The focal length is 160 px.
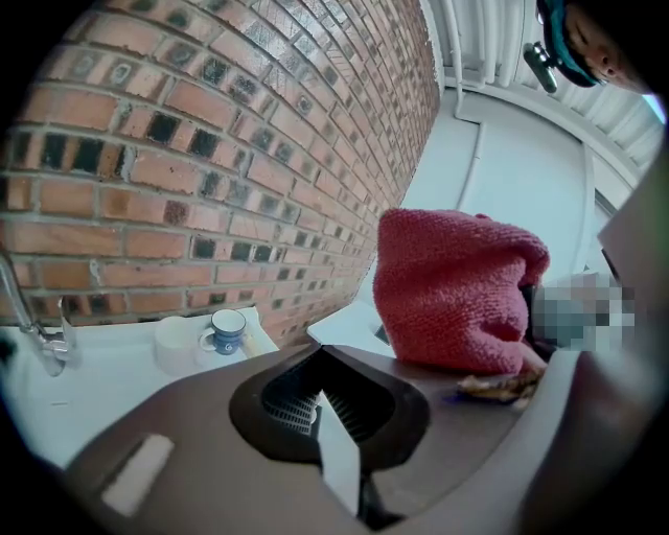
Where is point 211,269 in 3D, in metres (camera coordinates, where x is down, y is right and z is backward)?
(0.006, -0.274, -0.295)

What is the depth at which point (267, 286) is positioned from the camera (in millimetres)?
458

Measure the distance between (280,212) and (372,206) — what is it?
1.671 feet

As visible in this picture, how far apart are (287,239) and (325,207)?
165mm

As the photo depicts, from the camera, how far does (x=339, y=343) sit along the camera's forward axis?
0.58m

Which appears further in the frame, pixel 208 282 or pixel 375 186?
pixel 375 186

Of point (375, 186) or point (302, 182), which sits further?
point (375, 186)

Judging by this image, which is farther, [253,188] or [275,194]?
[275,194]

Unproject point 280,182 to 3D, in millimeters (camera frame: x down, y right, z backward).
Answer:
(-196, -130, -333)

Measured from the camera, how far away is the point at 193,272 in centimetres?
26.4

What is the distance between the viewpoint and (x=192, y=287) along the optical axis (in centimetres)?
27.4

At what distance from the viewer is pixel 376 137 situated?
1.639ft

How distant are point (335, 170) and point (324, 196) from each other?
88 millimetres

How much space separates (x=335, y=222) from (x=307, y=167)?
0.766 feet

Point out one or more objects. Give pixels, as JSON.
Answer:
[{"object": "thin white strip", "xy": [337, 450]}, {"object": "cloth", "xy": [455, 293]}]

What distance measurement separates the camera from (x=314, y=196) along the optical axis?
435 millimetres

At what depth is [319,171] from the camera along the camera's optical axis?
1.313 feet

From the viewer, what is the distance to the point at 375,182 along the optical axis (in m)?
0.65
